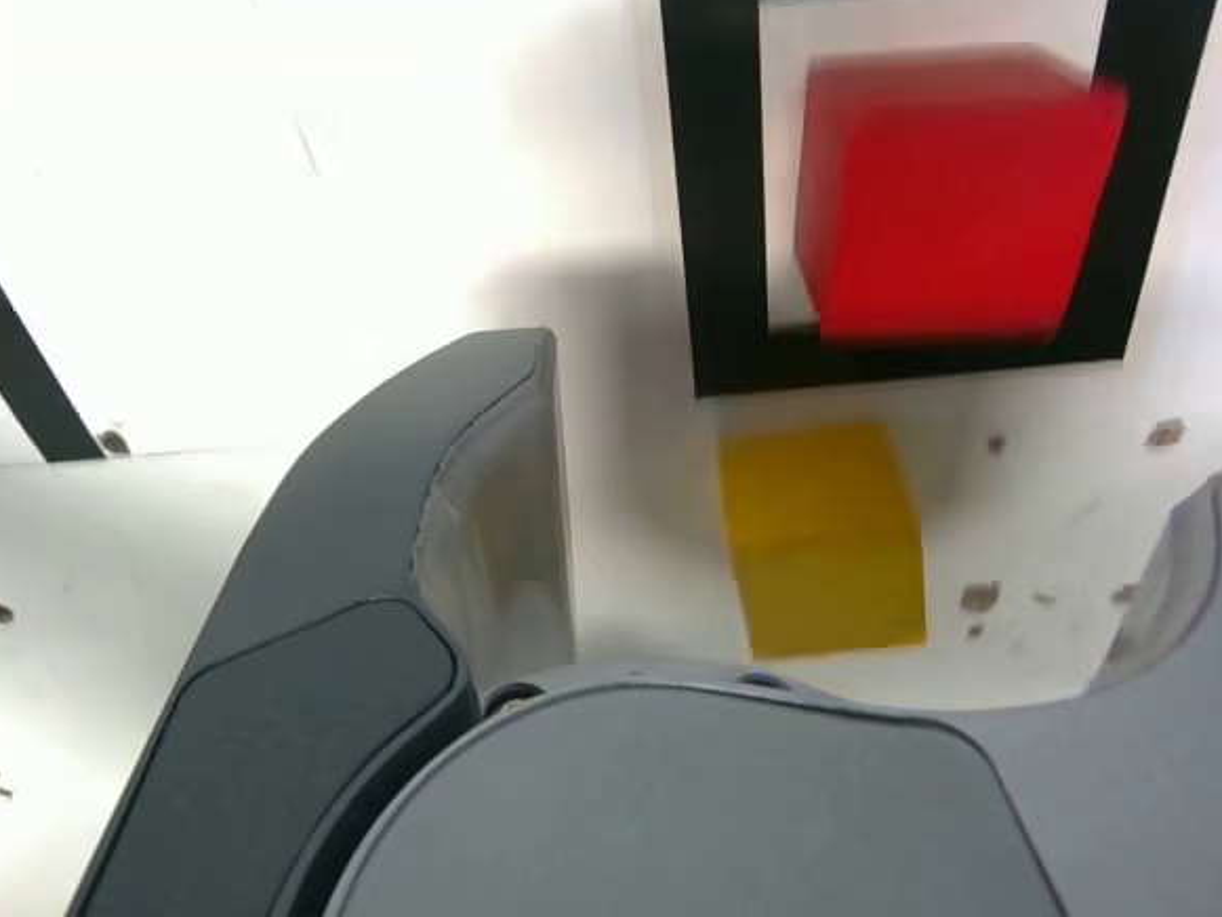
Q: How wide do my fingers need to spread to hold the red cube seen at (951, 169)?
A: About 0.050 m across.
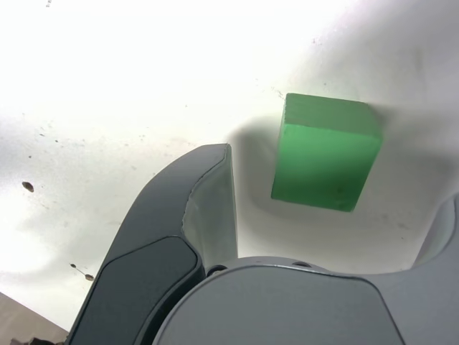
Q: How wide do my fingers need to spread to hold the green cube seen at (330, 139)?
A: About 0.039 m across.
